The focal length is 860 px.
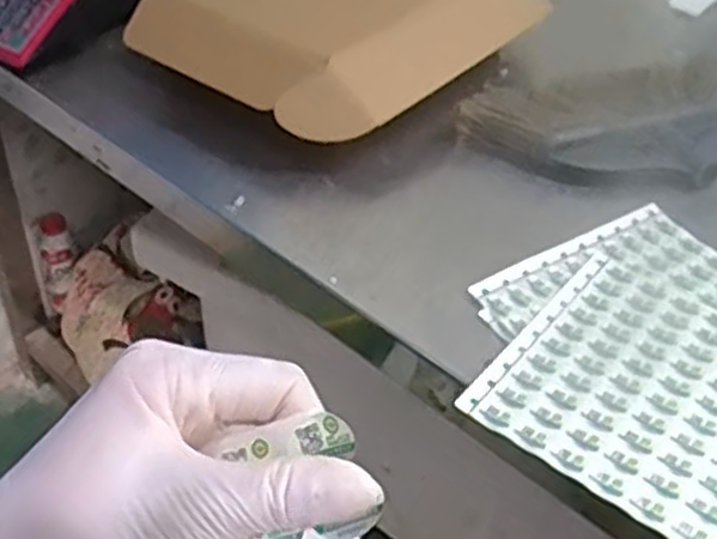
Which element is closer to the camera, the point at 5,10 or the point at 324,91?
the point at 324,91

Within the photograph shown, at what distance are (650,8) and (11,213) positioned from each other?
1038 millimetres

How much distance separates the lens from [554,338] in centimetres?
64.4

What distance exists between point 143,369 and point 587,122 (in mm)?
659

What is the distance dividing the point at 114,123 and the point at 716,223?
612 mm

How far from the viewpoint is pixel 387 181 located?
816 mm

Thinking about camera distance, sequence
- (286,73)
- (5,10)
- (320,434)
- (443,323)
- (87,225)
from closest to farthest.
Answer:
(320,434) → (443,323) → (286,73) → (5,10) → (87,225)

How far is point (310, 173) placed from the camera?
2.662 ft

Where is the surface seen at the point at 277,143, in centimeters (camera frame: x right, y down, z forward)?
(-7.8, -12.0, 80.6)

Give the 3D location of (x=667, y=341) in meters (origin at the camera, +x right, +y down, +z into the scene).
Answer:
(0.227, 0.053, 0.644)

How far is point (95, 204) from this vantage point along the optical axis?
1.542m

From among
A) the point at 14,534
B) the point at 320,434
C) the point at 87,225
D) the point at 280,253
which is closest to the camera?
the point at 14,534

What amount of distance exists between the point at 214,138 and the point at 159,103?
11.1 cm

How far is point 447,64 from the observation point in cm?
86.6

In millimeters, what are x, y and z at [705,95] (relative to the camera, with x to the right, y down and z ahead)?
(358, -180, 890)

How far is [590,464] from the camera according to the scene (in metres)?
0.558

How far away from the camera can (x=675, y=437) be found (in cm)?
57.8

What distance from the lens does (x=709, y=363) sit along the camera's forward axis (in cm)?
62.9

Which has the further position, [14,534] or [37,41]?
[37,41]

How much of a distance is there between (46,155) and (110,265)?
21.6 cm

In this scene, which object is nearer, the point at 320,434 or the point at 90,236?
the point at 320,434

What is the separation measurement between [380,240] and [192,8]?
0.359m

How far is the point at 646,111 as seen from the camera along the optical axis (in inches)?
33.50
